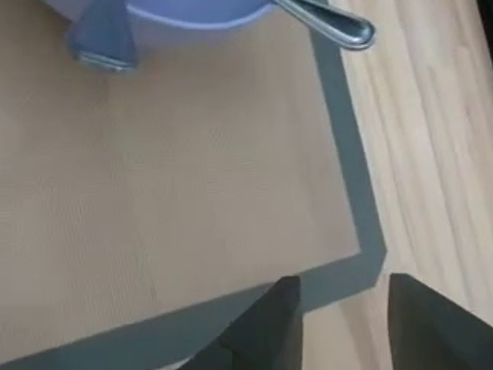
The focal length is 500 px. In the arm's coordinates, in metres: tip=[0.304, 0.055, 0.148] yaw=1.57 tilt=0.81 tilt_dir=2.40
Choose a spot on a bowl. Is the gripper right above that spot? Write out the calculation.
Bowl: pixel (191, 2)
Spot straight below the gripper: (123, 304)
Gap right in the picture ≈ 0.014 m
Gap up in the picture ≈ 0.155 m
Picture right, in the arm's axes = (cos(yaw), sin(yaw)) = (cos(1.57), sin(1.57)) = (0.001, 1.000)
Picture up, in the arm's axes = (-sin(yaw), cos(yaw)) = (-1.000, 0.001)
Move = gap right × picture right + gap up × picture up = 0.014 × (0.001, 1.000) + 0.155 × (-1.000, 0.001) = (-0.155, 0.014) m
Goal = tip + move = (0.304, 0.055) + (-0.155, 0.014) = (0.149, 0.069) m
Length of the move = √((-0.155)² + 0.014²) = 0.156 m
Lined up (within 0.02 m)? 0.156 ≥ 0.02, so no
